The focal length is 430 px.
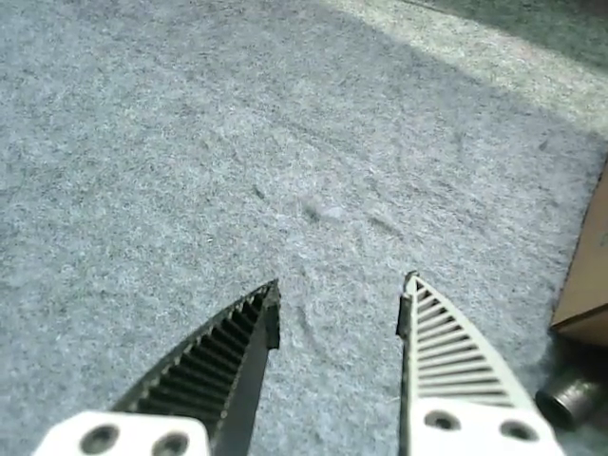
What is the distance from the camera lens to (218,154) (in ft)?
0.740

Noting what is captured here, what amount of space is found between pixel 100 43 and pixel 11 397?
19.8cm

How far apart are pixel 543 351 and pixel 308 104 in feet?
0.553

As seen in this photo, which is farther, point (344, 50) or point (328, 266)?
point (344, 50)

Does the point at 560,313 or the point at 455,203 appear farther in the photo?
the point at 455,203

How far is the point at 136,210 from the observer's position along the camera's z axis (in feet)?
0.687

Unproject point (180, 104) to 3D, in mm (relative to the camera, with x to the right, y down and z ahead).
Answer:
(-69, -69, 239)

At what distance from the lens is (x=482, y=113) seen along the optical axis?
244 mm

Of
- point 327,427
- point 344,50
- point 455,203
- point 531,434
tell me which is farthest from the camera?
point 344,50

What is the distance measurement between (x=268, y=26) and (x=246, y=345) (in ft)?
0.738

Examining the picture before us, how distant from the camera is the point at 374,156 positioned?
0.228 m

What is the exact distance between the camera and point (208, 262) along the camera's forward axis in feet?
0.652

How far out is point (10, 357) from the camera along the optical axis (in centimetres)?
17.8

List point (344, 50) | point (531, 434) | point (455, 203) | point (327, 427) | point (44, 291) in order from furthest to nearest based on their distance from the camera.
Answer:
point (344, 50)
point (455, 203)
point (44, 291)
point (327, 427)
point (531, 434)

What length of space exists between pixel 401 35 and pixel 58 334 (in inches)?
9.80

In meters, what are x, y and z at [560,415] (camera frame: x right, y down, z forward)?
(0.100, 0.073, 0.167)

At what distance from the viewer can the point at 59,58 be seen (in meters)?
0.251

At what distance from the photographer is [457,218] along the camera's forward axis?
8.40 inches

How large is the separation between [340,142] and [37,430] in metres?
0.187

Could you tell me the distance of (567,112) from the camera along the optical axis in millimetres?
246

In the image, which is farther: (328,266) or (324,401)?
(328,266)

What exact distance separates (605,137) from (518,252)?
0.096m

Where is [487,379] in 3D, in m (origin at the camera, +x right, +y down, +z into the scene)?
(0.037, 0.031, 0.087)
